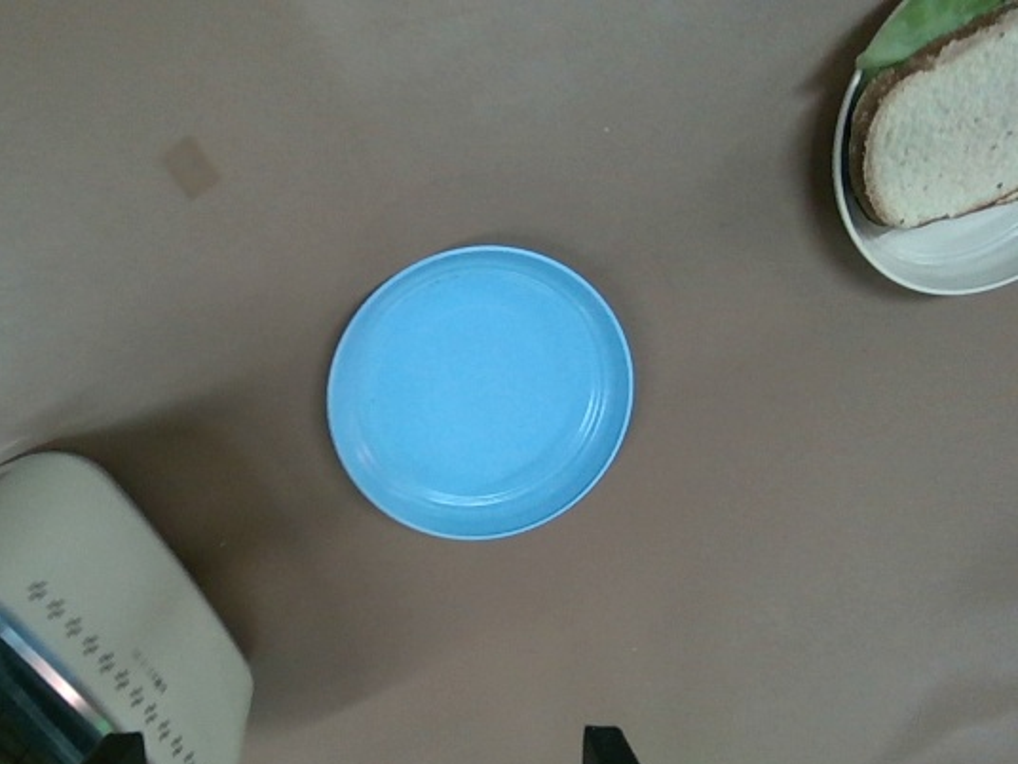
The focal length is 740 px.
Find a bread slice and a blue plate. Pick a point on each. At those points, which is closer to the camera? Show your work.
Bread slice: pixel (935, 118), depth ≈ 43.8 cm
Blue plate: pixel (479, 398), depth ≈ 49.4 cm
Compare the depths: 43.8 < 49.4
Closer to the camera: bread slice
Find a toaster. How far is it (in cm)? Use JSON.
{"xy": [19, 622], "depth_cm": 34.7}
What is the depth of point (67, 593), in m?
0.387
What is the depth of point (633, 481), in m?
0.535
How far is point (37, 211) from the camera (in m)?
0.437
